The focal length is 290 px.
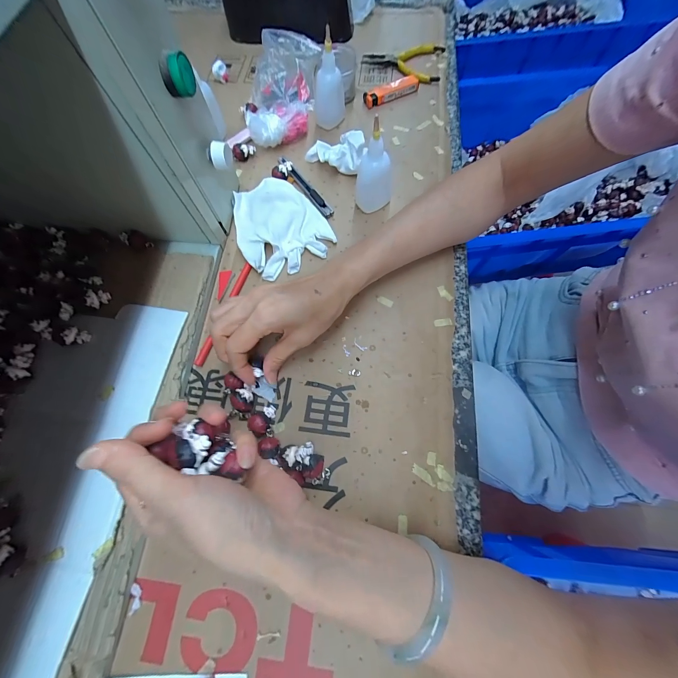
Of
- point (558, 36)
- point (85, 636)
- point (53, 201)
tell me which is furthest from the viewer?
point (558, 36)

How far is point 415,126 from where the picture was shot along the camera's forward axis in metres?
0.408

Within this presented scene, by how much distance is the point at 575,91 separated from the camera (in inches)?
25.65

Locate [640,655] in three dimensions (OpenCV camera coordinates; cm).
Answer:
(17.4, 18.3, 16.8)

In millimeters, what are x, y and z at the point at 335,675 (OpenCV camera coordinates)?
(-3, 248, 215)

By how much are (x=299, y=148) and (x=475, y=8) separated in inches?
38.17

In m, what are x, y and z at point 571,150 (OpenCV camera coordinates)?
(0.215, -0.174, 0.269)

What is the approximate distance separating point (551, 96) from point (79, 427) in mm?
1023

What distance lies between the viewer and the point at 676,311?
0.213m

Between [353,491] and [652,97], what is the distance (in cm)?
36.3

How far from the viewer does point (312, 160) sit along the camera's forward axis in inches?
15.25

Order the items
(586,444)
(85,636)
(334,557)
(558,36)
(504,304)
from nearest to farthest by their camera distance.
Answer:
(334,557) < (85,636) < (586,444) < (504,304) < (558,36)

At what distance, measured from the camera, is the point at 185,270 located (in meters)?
0.321

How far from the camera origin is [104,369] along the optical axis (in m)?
0.280

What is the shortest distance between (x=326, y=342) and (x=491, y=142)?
0.744 metres

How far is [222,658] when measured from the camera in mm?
220

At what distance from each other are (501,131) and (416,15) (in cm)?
32.5

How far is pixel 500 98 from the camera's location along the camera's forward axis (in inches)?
25.29

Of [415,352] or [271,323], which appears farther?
[415,352]

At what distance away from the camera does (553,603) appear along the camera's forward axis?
19.9 centimetres

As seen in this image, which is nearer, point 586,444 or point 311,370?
point 311,370

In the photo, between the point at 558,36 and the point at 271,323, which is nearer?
the point at 271,323

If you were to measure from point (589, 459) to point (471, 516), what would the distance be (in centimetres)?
19.5
